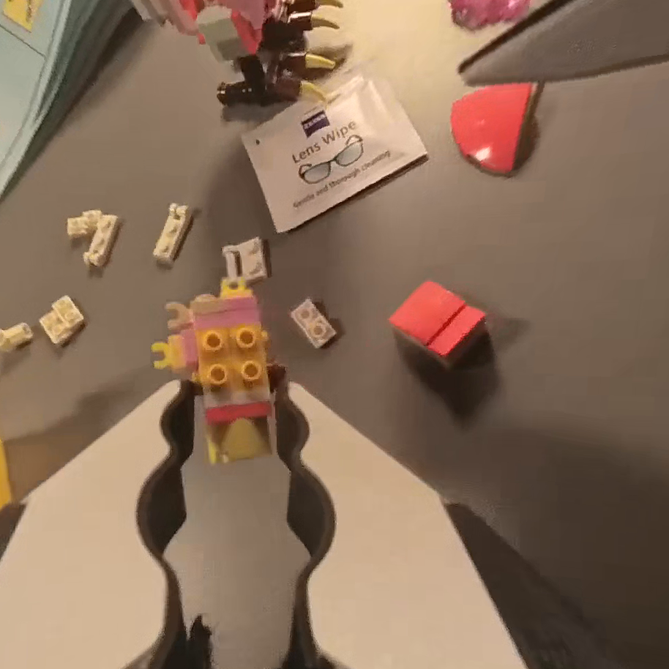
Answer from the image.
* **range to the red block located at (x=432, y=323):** 18.2 centimeters.
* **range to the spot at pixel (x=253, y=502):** 18.3 centimeters.
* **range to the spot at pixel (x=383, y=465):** 10.4 centimeters.
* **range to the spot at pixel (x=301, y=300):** 21.0 centimeters.
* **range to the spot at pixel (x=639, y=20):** 11.8 centimeters.
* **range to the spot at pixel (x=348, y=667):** 6.4 centimeters.
